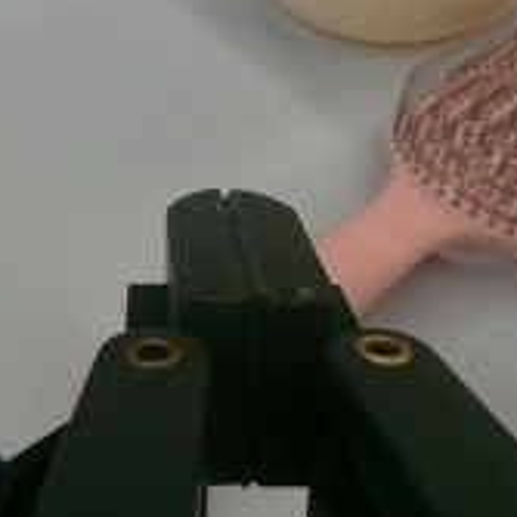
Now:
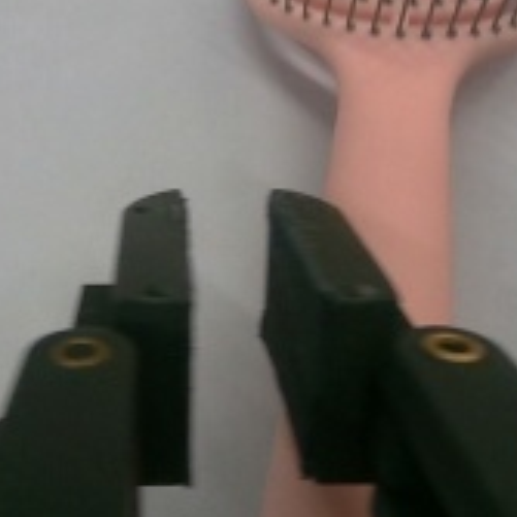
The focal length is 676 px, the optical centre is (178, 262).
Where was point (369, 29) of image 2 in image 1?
moved
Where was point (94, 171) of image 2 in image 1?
hidden
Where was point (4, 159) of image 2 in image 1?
hidden
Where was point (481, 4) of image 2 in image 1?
moved
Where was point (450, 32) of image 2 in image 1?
moved
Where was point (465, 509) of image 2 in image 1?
on the gripper
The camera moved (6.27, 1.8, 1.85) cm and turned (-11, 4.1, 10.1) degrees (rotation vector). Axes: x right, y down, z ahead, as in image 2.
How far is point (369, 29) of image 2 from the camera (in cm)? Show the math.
In image 1: it moved, so can't triangulate
Estimated depth ~ 12.6 cm
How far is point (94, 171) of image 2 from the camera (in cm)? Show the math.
In image 1: hidden, so can't triangulate
Estimated depth ~ 15.2 cm
